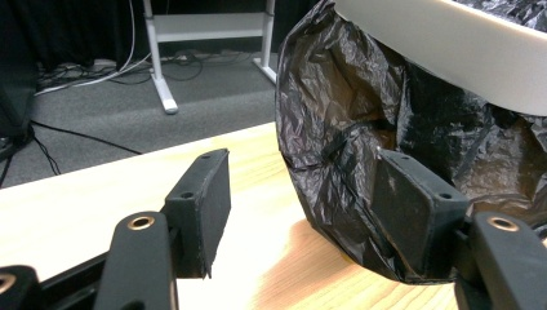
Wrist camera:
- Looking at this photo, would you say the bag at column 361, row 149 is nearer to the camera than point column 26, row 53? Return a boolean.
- true
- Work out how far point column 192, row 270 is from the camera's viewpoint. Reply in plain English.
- About 2.8 in.
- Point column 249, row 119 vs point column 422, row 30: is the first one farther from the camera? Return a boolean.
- true
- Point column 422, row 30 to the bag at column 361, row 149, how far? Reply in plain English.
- Roughly 2.9 in.
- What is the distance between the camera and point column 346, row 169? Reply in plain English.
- Around 6.8 in.
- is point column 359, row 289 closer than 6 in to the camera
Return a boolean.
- false
